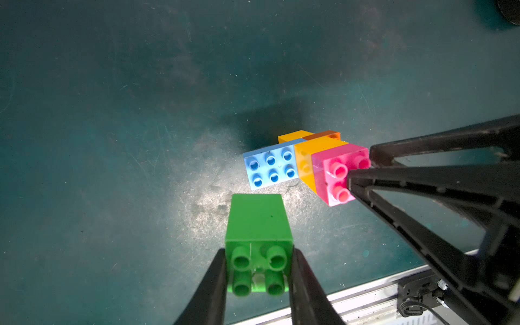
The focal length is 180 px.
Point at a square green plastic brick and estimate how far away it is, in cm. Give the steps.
Location: (259, 236)
Edges: (225, 245), (292, 245)
Size in the image = 292 - 225 = 67 px
True size ≈ 3.1 cm
Distance = focal length × true size / size in the image = 180 × 3.1 / 67 = 8.3 cm
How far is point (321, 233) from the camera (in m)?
0.258
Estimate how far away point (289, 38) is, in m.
0.201
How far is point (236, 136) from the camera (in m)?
0.213
